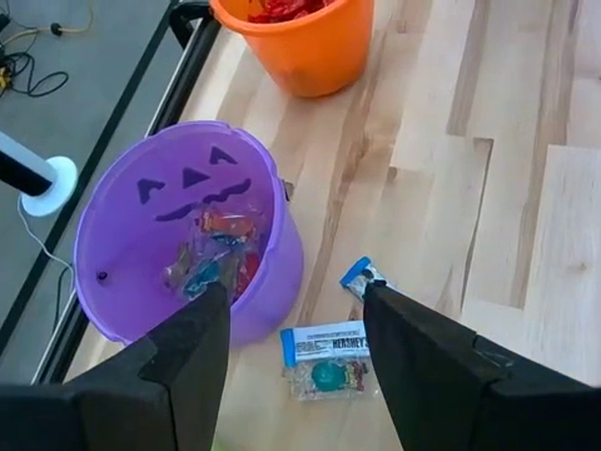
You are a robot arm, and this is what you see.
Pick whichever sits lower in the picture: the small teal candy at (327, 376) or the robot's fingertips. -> the small teal candy at (327, 376)
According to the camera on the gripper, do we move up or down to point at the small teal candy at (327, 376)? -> down
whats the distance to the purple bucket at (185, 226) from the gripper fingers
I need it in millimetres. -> around 327 millimetres
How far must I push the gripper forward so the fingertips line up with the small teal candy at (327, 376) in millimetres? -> around 184 millimetres
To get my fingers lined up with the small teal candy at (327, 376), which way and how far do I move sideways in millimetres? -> right: 45 millimetres
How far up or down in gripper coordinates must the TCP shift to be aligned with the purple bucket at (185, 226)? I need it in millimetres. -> down: 86 millimetres
